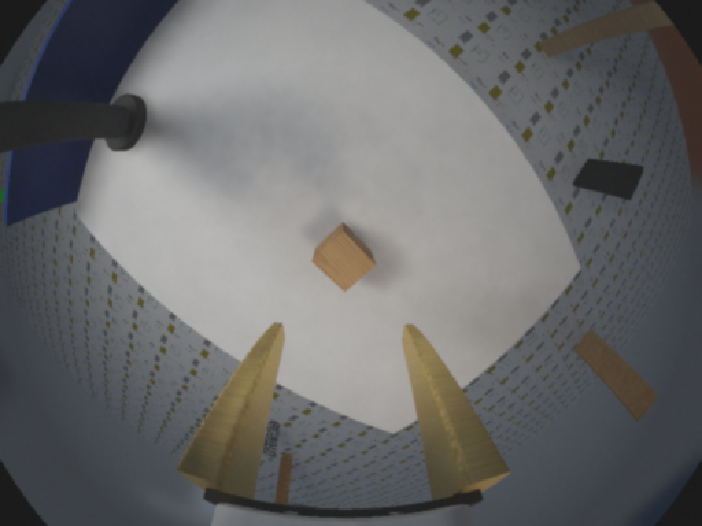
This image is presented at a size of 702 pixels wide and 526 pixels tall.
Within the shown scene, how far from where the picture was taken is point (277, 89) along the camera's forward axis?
0.788 feet

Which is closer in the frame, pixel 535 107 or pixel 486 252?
pixel 486 252

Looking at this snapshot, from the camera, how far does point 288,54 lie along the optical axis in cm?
22.2

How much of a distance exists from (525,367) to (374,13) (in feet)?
8.331

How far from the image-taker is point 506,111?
100.9 cm

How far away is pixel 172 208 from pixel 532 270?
0.570m

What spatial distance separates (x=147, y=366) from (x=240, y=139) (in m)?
2.412

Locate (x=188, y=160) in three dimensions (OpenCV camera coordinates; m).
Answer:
(-0.215, -0.135, 0.263)

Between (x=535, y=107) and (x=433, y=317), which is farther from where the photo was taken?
(x=535, y=107)

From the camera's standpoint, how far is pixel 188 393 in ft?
5.575

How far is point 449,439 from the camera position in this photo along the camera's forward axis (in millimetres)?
76

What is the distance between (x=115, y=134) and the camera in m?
0.203

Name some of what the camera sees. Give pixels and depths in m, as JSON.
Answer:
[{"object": "block", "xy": [343, 258], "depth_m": 0.271}]

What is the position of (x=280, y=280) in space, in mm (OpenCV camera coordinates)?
(-96, 23, 331)

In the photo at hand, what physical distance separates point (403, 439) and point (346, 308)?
242.0cm

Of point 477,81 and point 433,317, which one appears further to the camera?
point 477,81

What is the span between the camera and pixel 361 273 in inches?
10.95

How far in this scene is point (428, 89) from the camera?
0.807 ft
